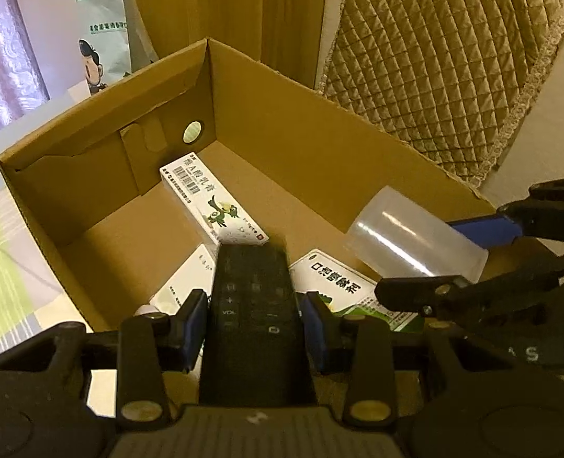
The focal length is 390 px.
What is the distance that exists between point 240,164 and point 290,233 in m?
0.097

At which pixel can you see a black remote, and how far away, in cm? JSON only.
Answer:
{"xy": [253, 305], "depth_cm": 14.7}

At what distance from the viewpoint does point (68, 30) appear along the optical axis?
2.076 feet

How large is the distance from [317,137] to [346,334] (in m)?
0.217

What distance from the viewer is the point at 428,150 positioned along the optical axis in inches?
27.89

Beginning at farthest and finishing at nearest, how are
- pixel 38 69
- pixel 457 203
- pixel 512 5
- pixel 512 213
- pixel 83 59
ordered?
pixel 38 69 → pixel 512 5 → pixel 83 59 → pixel 457 203 → pixel 512 213

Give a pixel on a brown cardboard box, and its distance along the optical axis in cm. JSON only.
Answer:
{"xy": [67, 185], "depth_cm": 28.7}

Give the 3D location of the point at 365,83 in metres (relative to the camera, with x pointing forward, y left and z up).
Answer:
(0.737, -0.173, 0.290)

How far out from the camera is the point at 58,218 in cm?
30.0

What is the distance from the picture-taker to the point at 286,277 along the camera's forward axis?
15.6cm

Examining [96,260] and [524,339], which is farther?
[96,260]

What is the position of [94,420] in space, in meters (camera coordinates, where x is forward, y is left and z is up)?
(0.055, 0.031, -0.033)

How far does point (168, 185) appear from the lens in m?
0.351

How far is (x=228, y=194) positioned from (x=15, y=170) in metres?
0.182

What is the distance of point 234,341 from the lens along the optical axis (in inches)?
5.39

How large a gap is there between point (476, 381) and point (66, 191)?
0.318m

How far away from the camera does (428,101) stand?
2.148 feet

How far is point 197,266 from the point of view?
280 millimetres

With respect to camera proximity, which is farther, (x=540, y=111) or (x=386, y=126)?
(x=386, y=126)
